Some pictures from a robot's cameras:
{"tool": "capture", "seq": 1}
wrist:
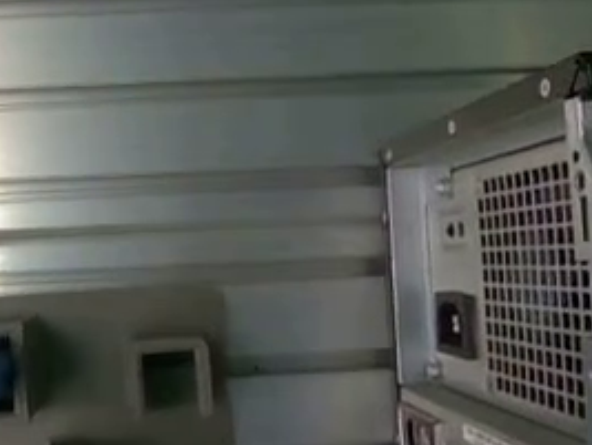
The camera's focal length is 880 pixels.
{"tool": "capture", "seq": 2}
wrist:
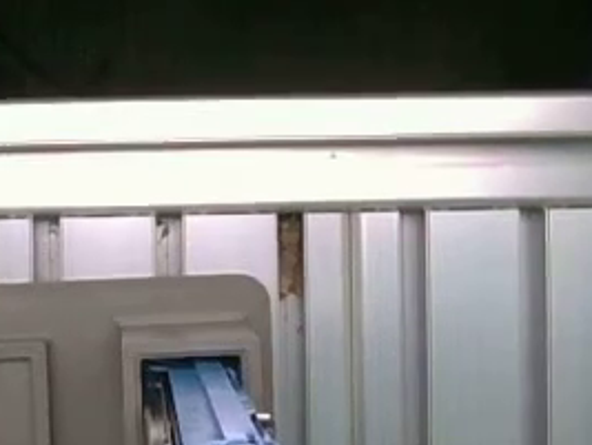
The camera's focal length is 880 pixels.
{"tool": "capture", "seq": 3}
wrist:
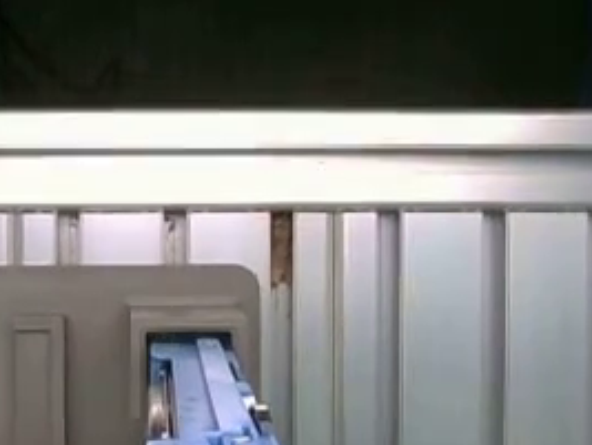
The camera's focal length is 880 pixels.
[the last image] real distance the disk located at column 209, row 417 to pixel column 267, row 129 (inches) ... 6.4
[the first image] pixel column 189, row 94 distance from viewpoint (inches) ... 14.9
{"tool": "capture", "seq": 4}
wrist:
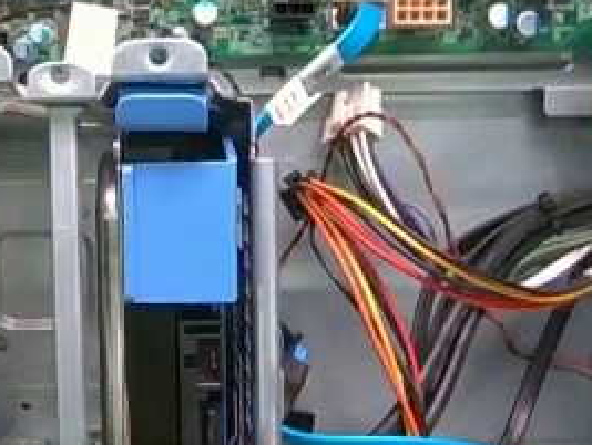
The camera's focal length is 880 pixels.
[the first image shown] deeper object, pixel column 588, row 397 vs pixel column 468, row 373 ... pixel column 468, row 373
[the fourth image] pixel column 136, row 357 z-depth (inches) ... 6.6
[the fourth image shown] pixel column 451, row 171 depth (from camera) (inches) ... 12.8
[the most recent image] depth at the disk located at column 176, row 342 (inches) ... 6.6
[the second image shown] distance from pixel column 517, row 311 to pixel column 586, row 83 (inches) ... 37.6
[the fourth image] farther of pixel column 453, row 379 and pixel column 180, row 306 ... pixel column 453, row 379
